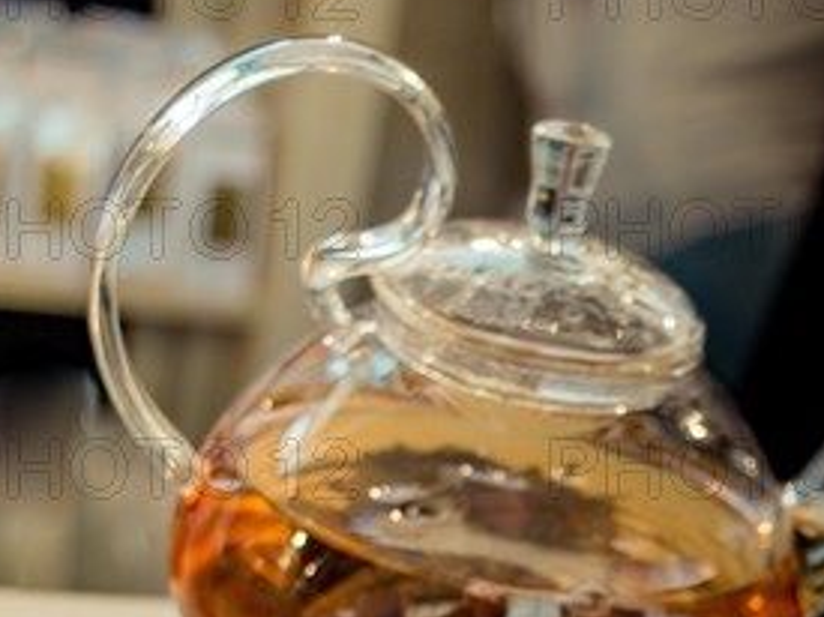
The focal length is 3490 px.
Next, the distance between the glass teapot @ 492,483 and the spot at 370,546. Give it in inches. 1.1
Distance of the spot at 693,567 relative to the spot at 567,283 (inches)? 2.5
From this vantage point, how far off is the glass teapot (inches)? 28.2
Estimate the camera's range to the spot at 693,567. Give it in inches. 28.7
